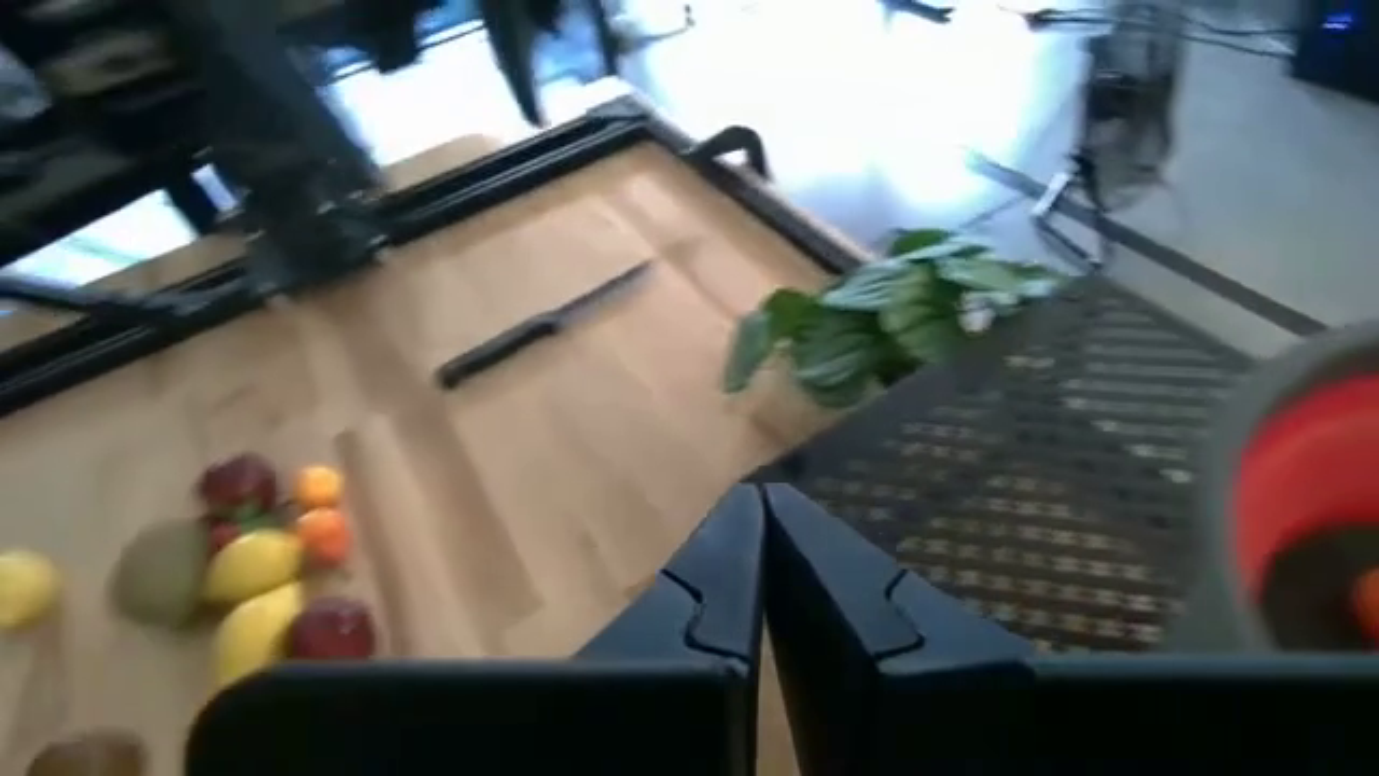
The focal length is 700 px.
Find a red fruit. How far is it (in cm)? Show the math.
Pixel: (332, 634)
Endpoints: (289, 628), (373, 628)
Size in pixels = 373 - 289 = 84 px
True size ≈ 4.5 cm
Distance = focal length · true size / size in pixels = 700 · 4.5 / 84 = 37.5 cm
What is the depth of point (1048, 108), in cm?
228.3
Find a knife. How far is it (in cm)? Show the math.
Pixel: (548, 322)
Endpoints: (438, 380), (641, 275)
Size in pixels = √((641 - 438)² + (380 - 275)²) = 229 px
True size ≈ 19.2 cm
Distance = focal length · true size / size in pixels = 700 · 19.2 / 229 = 58.7 cm
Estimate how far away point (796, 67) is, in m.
2.705
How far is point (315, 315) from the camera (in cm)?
64.0
